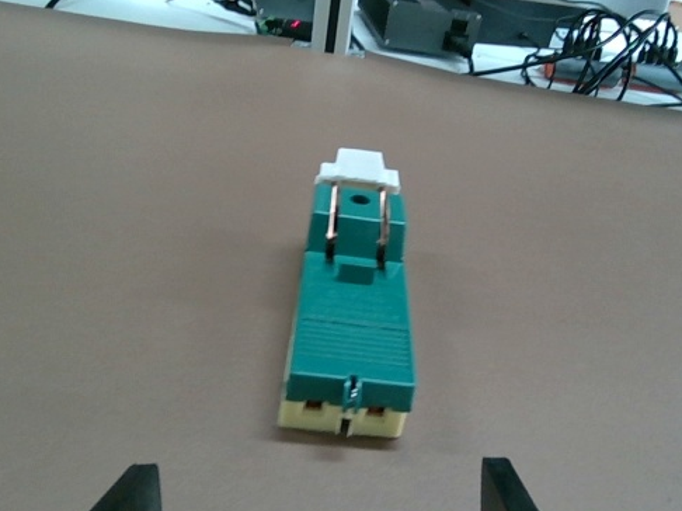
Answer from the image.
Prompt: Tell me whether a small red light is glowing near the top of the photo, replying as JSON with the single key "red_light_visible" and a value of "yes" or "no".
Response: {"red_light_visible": "yes"}

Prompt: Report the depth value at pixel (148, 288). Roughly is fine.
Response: The distance from the camera to pixel (148, 288) comes out to 9in.

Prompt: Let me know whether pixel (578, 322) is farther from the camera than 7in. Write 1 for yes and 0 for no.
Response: 1

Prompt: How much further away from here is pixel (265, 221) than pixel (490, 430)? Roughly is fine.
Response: The additional distance from the camera to pixel (265, 221), beyond pixel (490, 430), is 4in.

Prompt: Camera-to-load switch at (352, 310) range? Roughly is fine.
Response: Along the camera's viewing axis, the load switch at (352, 310) is 8in out.

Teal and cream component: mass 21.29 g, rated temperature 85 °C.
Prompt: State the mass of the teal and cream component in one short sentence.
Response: The teal and cream component has a mass of 21.29 g.

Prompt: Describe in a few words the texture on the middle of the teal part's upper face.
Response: Fine parallel horizontal ridges

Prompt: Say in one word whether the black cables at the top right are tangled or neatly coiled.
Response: Tangled

